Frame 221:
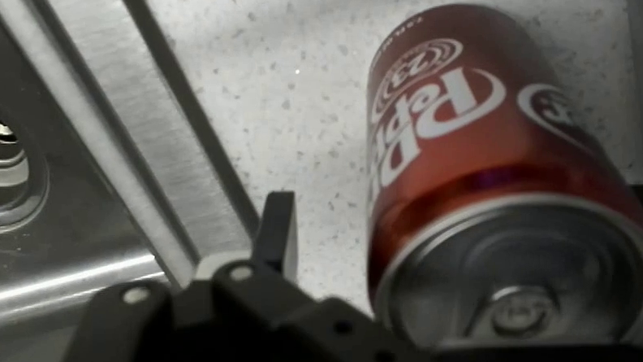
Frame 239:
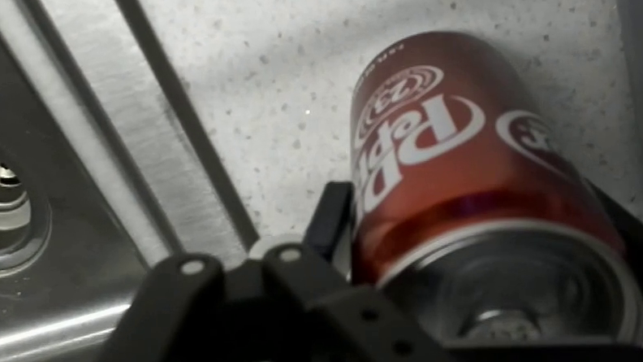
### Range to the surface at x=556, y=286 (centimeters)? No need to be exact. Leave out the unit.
12

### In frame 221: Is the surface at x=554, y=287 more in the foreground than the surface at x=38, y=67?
Yes.

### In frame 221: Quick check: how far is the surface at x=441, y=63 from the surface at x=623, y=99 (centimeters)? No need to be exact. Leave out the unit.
9

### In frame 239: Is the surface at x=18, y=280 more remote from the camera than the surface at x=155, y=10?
Yes.

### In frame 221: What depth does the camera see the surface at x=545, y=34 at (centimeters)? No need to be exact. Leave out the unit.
19

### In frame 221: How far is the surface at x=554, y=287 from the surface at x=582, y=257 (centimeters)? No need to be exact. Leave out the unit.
1

